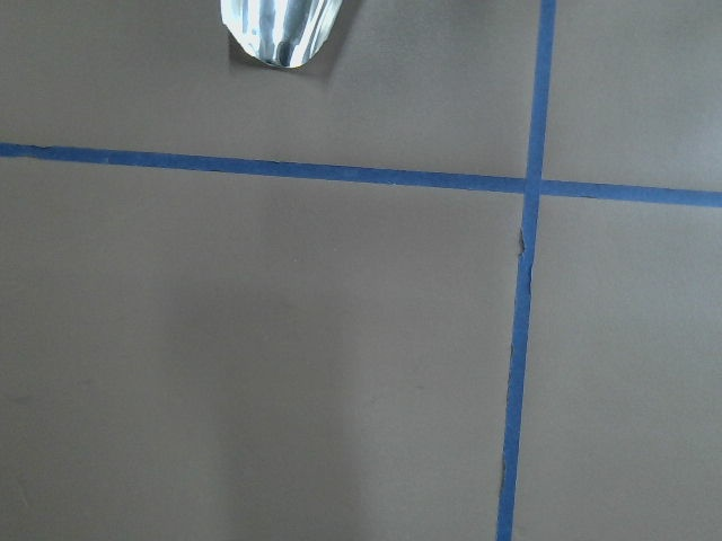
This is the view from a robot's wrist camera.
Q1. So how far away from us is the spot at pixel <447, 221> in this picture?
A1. 34.9 cm

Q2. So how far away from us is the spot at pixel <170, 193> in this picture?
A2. 35.5 cm

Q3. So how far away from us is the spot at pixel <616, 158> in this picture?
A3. 34.5 cm

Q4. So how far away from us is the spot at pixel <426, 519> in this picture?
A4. 34.8 cm

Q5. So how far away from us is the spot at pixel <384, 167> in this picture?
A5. 35.0 cm

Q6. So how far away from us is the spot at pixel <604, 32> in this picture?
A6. 34.6 cm

